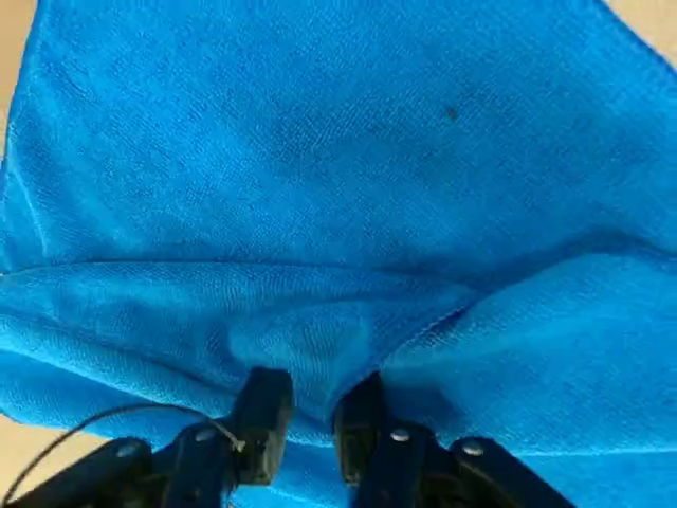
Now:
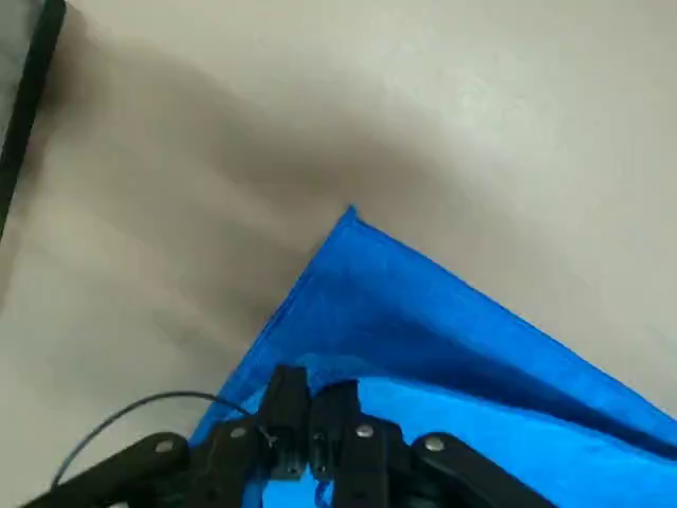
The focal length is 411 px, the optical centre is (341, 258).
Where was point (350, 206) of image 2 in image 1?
out of view
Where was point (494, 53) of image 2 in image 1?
out of view
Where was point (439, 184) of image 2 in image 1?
out of view
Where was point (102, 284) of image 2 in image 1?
out of view
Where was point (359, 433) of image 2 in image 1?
on the gripper
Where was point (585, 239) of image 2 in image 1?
out of view
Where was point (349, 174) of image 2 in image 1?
out of view
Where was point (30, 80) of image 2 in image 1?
out of view
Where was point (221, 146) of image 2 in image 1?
out of view
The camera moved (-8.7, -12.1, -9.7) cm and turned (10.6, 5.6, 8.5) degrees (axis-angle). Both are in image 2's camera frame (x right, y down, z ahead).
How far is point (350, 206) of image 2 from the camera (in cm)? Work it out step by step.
In image 1: out of view, so can't triangulate
Depth ≈ 22.4 cm
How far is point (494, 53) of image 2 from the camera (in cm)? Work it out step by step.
In image 1: out of view, so can't triangulate
Depth ≈ 19.4 cm
